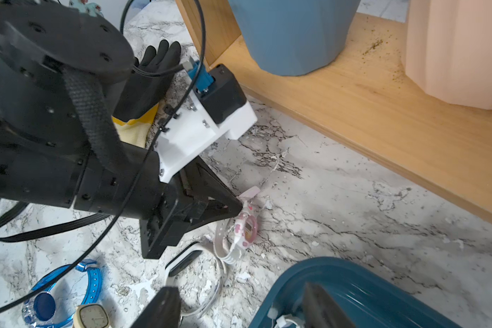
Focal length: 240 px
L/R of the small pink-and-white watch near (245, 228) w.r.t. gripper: Right
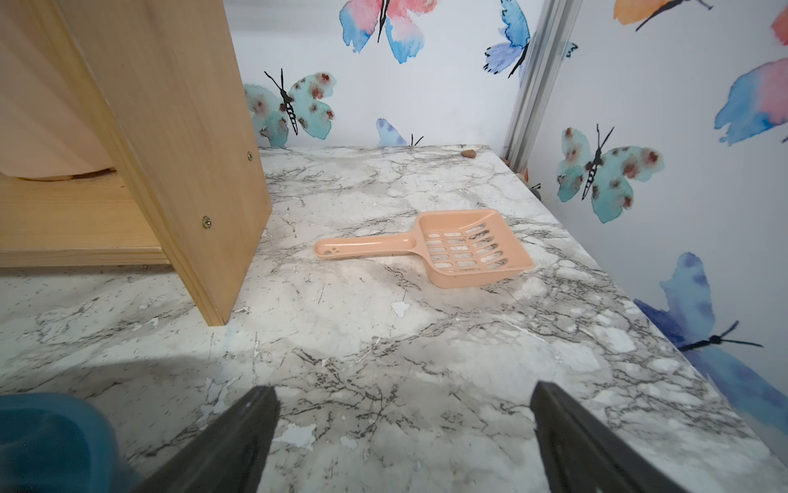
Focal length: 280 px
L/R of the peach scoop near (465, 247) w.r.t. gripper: Right
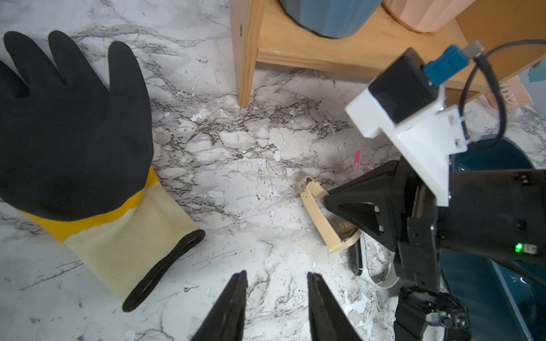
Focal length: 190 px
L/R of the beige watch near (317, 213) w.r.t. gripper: Right
